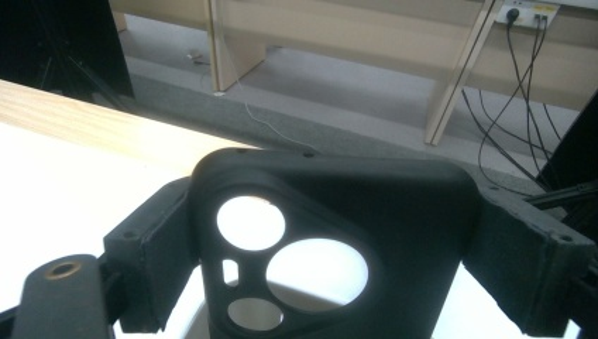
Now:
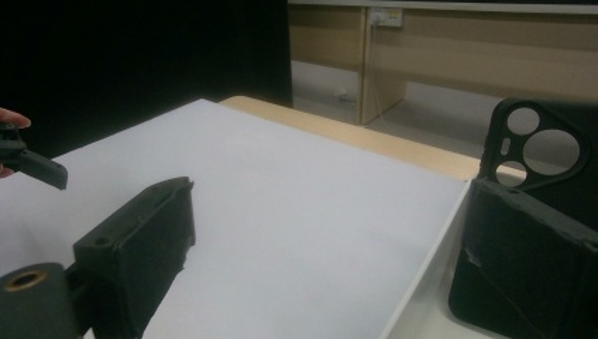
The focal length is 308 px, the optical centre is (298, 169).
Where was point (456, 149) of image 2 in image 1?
[315, 113]
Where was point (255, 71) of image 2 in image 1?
[64, 27]
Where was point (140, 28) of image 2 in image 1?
out of view
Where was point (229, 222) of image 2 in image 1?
out of view
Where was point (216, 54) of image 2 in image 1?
out of view
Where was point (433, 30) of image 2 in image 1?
out of view
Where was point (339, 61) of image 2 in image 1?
[183, 17]
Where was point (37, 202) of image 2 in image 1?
out of view
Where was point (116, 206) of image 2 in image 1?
out of view
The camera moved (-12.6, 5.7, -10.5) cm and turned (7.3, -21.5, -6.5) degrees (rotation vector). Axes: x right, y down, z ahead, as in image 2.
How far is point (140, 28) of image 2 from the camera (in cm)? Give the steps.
Match in image 1: out of view, so can't triangulate
Estimated depth ≈ 114.4 cm
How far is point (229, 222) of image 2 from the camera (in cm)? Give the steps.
Match in image 1: out of view, so can't triangulate
Estimated depth ≈ 34.0 cm
